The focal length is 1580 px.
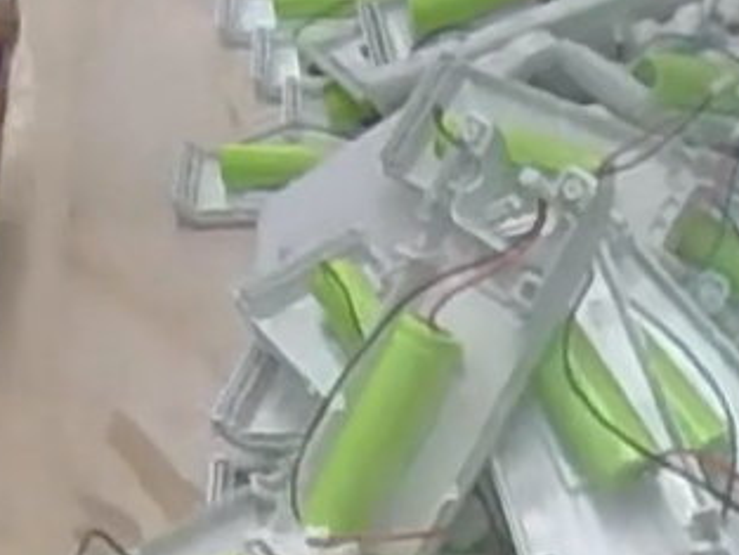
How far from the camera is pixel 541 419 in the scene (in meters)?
0.320

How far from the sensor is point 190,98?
60.8 centimetres

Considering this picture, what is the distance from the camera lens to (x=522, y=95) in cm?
43.3

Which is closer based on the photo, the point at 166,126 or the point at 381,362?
the point at 381,362

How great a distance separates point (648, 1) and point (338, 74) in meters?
0.138

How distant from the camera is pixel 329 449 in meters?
0.338

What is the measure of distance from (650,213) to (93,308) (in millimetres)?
198

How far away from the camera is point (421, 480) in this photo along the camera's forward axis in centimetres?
33.8

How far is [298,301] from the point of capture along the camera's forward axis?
414mm

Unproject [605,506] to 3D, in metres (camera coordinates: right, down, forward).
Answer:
(0.047, 0.046, 0.319)

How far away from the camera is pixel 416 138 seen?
1.403ft

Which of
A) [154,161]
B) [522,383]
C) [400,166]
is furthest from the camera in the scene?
[154,161]

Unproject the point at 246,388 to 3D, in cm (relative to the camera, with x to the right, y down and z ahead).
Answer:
(-3.2, 2.9, 41.2)

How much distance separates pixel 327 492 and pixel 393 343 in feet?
0.129

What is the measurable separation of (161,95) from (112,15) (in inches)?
2.79

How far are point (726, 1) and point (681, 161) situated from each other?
0.521 ft

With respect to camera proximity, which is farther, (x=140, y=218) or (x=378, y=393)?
(x=140, y=218)

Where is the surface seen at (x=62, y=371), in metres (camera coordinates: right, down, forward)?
(-0.096, 0.029, 0.498)

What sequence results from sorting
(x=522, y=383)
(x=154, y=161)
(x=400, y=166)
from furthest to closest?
(x=154, y=161) → (x=400, y=166) → (x=522, y=383)

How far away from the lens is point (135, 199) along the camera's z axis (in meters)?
0.552

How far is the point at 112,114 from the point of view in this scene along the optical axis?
1.989 feet

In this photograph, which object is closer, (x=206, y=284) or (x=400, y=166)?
(x=400, y=166)

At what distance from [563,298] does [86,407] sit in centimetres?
20.2
